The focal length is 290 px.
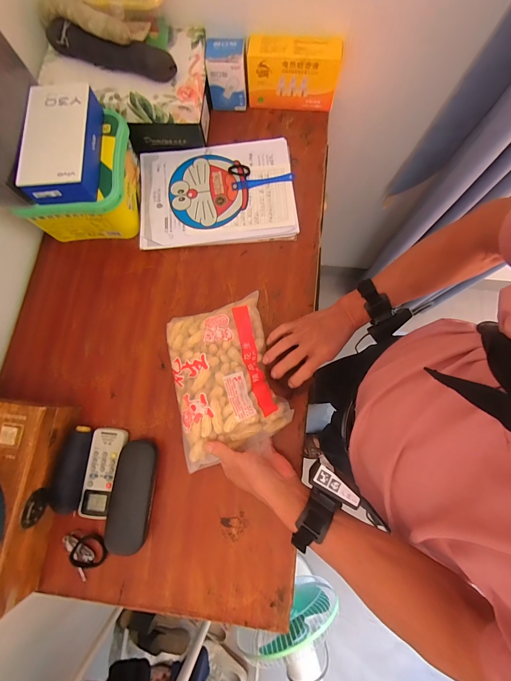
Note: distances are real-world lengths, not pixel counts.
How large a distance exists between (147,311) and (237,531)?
1.306 feet

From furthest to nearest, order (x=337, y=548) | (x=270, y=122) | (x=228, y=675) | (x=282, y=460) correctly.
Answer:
1. (x=228, y=675)
2. (x=270, y=122)
3. (x=282, y=460)
4. (x=337, y=548)

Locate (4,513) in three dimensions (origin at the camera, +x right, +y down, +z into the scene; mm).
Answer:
(-334, 230, 399)

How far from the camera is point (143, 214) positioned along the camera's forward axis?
22.49 inches

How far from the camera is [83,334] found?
1.780ft

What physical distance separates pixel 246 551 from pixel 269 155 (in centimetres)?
70.3

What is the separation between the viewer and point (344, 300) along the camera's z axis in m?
0.476

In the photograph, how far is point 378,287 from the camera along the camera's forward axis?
1.471 ft

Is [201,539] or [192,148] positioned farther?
[192,148]

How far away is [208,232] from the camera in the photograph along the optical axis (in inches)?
21.92

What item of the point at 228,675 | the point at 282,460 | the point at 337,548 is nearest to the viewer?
the point at 337,548

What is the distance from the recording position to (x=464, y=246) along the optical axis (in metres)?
0.381

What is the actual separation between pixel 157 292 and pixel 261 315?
20.4 cm

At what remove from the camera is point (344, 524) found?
1.230 ft

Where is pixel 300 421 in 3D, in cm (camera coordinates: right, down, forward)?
(7.5, 13.5, 49.5)

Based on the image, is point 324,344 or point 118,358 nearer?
point 324,344

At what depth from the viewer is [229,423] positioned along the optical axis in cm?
44.1

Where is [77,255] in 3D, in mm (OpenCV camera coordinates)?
(-349, -168, 575)

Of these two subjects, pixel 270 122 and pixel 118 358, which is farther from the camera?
pixel 270 122

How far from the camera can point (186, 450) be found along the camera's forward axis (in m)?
0.466

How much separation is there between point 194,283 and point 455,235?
41.7 cm

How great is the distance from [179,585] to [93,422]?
28.5 cm

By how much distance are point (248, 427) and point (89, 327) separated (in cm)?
34.5
